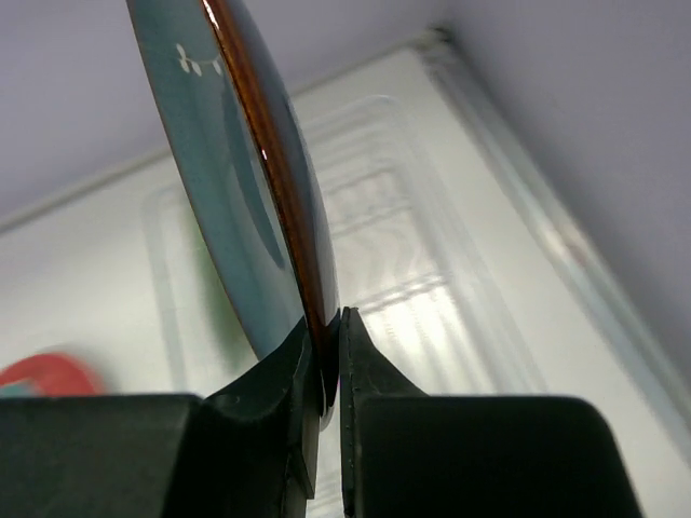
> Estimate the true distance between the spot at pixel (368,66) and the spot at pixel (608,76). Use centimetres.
35.1 cm
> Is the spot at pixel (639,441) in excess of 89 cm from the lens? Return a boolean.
false
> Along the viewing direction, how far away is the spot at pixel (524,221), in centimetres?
51.2 cm
